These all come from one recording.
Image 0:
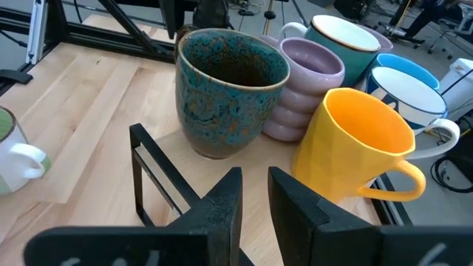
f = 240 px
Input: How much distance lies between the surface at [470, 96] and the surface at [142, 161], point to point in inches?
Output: About 109.5 inches.
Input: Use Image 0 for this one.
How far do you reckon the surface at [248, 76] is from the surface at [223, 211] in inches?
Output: It's about 7.7 inches.
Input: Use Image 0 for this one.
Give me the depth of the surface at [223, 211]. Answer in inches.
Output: 2.6 inches from the camera.
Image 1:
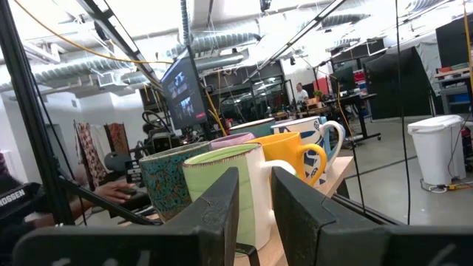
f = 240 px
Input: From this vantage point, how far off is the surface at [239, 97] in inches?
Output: Roughly 203.9 inches from the viewpoint.
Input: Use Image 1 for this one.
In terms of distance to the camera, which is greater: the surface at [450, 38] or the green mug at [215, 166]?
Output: The surface at [450, 38] is further.
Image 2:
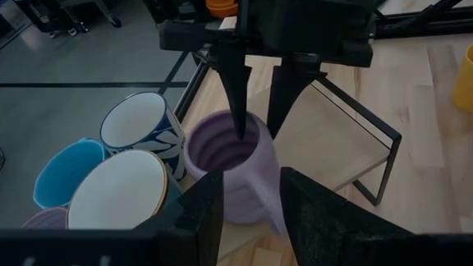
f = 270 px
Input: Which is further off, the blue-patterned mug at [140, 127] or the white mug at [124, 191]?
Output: The blue-patterned mug is further.
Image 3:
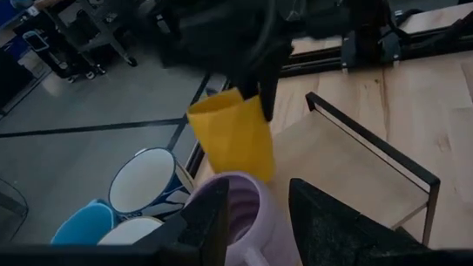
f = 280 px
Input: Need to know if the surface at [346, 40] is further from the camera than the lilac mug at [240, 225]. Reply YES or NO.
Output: YES
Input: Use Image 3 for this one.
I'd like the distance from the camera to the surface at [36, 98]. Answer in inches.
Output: 166.7 inches, roughly.
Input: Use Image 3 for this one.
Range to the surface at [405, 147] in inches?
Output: It's 19.4 inches away.
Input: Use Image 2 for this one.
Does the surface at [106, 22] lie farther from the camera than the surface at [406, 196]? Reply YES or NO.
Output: YES
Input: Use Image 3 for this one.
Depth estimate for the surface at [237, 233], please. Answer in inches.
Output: Approximately 11.1 inches.
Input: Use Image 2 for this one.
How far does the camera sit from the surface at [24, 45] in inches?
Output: The camera is 154.3 inches from the surface at [24, 45].
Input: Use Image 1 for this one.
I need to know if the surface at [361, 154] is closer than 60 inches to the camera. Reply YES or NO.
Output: NO
